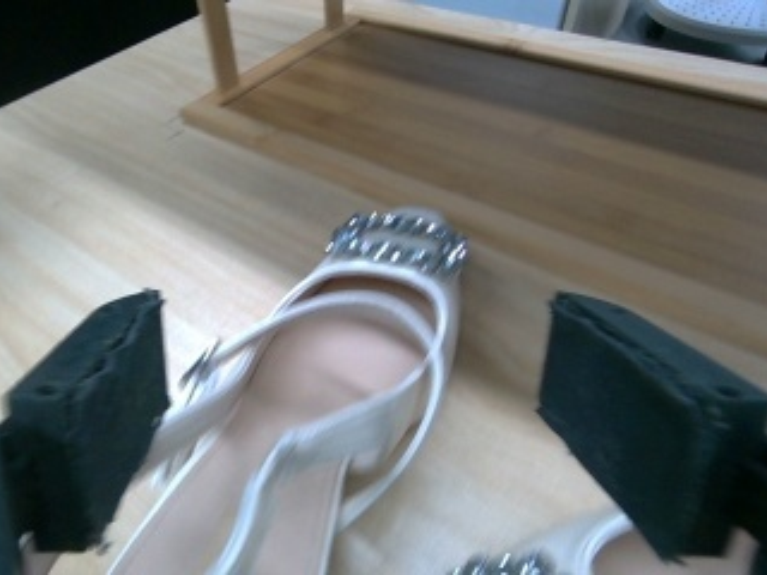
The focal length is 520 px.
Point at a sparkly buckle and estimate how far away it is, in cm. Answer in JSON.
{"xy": [382, 238], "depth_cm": 22.1}
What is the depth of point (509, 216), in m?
0.274
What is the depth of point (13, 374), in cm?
24.2
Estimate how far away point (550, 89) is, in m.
0.367
